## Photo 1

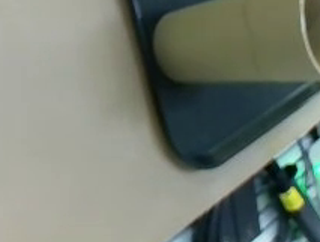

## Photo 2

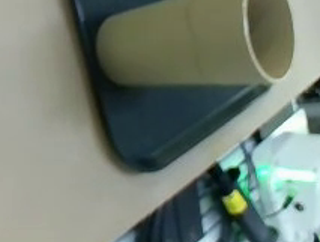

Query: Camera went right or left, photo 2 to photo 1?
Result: left
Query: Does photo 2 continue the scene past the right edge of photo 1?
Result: yes
